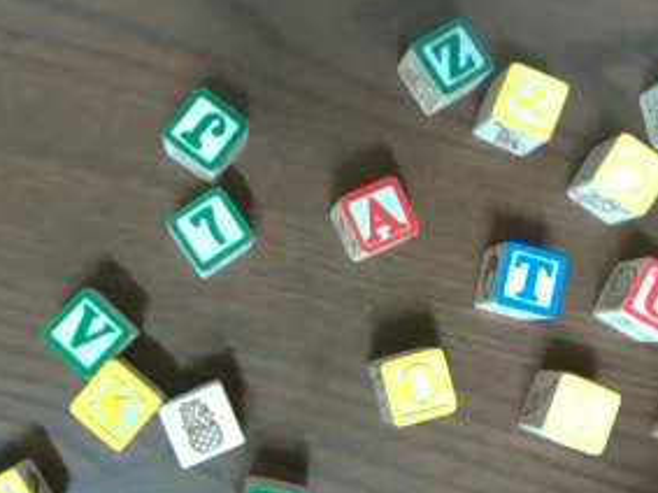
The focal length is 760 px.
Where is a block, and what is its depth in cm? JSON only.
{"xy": [624, 173], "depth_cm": 35.5}
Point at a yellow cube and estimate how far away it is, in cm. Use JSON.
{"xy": [117, 403], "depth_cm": 33.6}
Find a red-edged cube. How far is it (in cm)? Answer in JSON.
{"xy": [375, 219], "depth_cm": 34.8}
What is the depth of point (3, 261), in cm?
36.8
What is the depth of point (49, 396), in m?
0.364
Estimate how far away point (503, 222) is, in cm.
38.2
